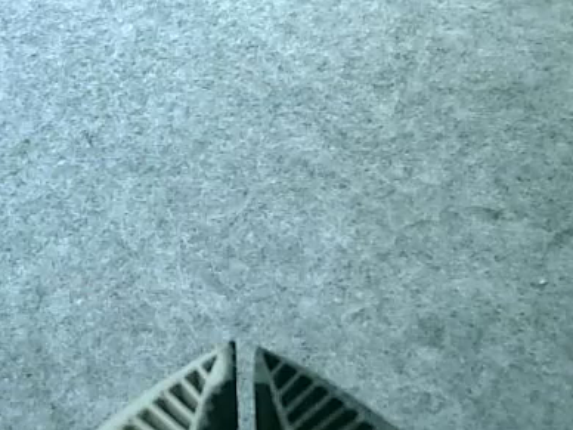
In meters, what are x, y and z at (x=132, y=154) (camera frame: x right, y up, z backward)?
(-0.060, 0.023, -0.261)

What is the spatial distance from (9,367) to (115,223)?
0.060 meters

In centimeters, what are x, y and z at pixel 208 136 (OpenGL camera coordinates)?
(-3.0, 3.0, -25.8)

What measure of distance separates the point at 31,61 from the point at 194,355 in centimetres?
17.3

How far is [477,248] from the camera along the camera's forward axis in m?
0.207

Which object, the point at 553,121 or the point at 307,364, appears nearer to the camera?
the point at 307,364

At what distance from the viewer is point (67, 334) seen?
21.8 cm

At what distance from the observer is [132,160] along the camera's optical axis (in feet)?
0.850

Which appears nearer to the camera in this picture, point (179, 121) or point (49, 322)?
point (49, 322)

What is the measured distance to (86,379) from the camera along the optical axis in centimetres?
20.7

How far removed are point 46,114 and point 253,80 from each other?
8.8 cm

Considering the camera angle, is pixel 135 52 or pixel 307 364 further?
pixel 135 52

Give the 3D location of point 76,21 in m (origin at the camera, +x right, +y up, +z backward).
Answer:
(-0.097, 0.089, -0.318)

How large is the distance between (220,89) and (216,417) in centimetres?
18.1

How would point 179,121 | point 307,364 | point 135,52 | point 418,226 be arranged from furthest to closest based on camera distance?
point 135,52
point 179,121
point 418,226
point 307,364

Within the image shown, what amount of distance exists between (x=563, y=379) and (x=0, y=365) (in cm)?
17.2

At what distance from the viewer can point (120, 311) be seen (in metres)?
0.220

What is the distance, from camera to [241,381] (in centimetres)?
19.6

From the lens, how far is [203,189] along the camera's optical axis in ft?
0.798

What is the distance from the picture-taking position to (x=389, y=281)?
207 millimetres

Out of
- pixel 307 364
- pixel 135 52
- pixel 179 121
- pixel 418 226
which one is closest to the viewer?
pixel 307 364

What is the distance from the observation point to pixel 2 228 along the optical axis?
25.1cm

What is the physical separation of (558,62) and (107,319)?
0.184 meters
